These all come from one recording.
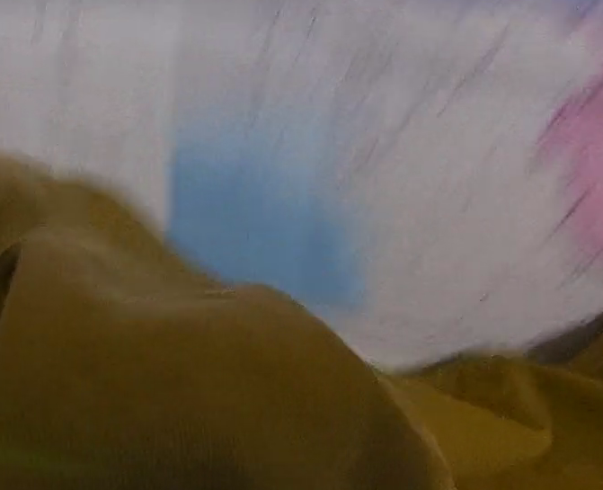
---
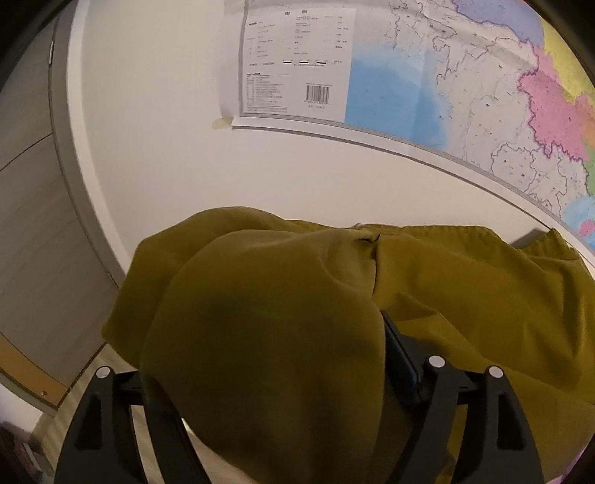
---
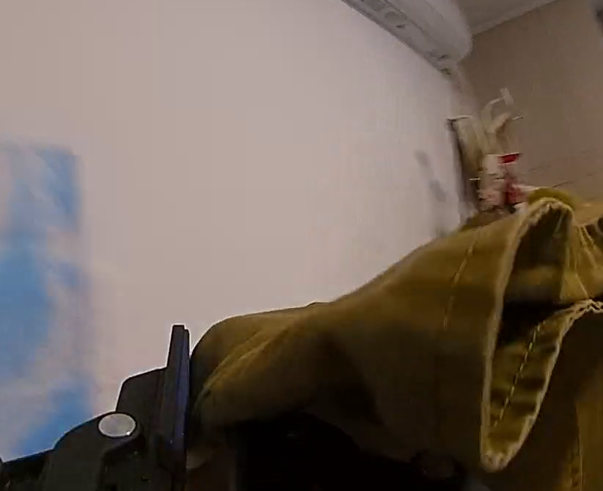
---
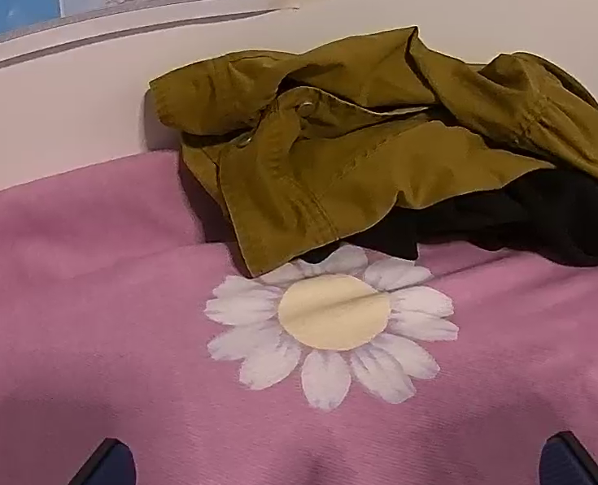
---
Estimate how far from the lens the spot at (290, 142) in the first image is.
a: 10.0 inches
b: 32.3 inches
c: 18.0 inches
a
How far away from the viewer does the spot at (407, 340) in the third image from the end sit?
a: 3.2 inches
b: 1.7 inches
a
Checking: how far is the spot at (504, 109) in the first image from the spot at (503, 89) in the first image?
0.3 inches
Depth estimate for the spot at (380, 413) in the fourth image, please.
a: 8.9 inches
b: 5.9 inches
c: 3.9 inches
a
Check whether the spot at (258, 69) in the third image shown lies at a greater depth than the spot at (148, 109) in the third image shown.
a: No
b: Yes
b
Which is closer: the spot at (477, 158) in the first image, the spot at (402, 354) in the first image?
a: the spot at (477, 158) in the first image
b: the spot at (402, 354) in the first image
a
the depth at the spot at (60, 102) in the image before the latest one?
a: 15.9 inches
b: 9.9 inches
a
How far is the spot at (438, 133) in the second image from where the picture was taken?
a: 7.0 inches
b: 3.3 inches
a
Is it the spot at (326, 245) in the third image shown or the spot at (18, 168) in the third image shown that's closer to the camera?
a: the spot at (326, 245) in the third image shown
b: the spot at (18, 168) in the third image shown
b
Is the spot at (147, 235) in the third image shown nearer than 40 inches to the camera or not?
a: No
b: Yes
b
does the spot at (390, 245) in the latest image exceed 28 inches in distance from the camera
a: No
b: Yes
a
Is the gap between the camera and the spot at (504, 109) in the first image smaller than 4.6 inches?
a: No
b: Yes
a
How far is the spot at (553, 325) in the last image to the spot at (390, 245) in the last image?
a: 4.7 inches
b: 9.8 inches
a
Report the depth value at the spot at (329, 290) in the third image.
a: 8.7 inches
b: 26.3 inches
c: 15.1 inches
b
